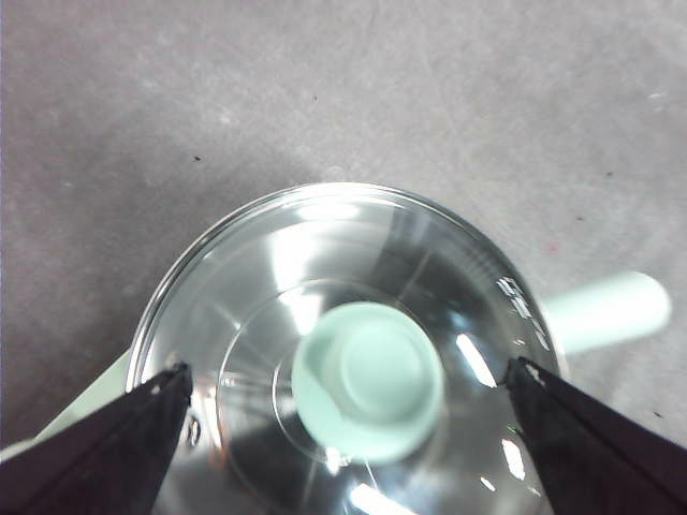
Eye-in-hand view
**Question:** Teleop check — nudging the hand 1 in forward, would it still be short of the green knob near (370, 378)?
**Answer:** no

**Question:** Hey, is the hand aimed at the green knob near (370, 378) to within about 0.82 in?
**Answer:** yes

